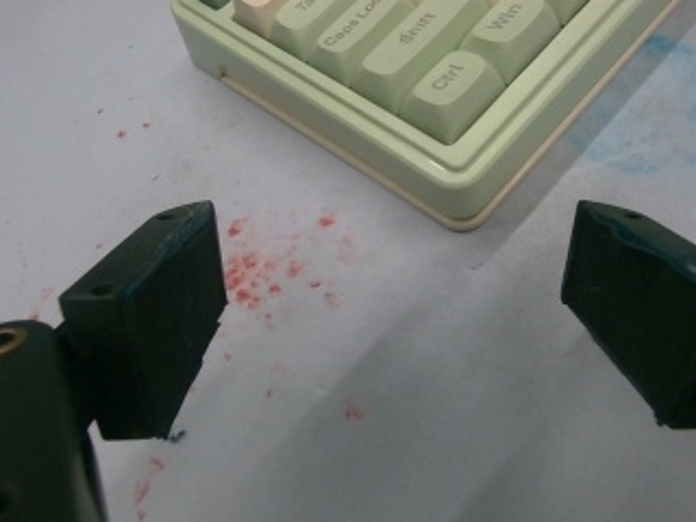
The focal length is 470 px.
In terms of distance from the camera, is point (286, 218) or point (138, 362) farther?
point (286, 218)

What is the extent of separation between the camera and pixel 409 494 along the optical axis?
10.5cm

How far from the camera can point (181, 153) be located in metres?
0.182

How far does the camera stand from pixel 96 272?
3.01 inches

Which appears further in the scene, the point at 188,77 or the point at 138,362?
the point at 188,77

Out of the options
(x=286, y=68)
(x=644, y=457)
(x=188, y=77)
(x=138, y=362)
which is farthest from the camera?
(x=188, y=77)

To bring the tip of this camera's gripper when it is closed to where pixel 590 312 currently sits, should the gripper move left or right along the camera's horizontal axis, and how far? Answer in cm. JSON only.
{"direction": "right", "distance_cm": 3.8}

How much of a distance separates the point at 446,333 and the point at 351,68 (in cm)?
7.8

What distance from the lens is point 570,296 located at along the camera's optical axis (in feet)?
0.327

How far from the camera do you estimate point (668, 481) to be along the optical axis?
0.298 feet

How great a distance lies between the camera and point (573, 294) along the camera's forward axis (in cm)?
9.6

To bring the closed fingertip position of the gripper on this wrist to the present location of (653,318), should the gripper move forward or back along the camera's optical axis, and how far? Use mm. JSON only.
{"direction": "back", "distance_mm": 32}

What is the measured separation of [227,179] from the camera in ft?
0.551

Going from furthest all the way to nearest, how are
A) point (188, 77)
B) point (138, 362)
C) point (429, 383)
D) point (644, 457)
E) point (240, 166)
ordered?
point (188, 77), point (240, 166), point (429, 383), point (644, 457), point (138, 362)

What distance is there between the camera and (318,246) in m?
0.143

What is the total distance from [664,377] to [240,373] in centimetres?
10.1

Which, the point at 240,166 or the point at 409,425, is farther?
the point at 240,166

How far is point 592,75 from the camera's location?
0.125m

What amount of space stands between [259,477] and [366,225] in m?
0.074

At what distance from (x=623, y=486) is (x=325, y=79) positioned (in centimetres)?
12.5

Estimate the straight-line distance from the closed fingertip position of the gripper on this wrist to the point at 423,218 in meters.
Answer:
0.032

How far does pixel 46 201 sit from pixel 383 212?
144 mm

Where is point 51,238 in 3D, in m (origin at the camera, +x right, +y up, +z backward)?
(-0.113, 0.009, -0.184)

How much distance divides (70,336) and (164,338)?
1.3cm

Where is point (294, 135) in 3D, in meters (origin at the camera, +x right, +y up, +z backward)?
(-0.019, 0.044, -0.167)

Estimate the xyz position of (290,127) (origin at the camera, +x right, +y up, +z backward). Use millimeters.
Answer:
(-20, 48, -169)

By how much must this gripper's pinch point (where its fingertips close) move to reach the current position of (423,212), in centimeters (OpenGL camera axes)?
(1.2, 1.0, -2.8)
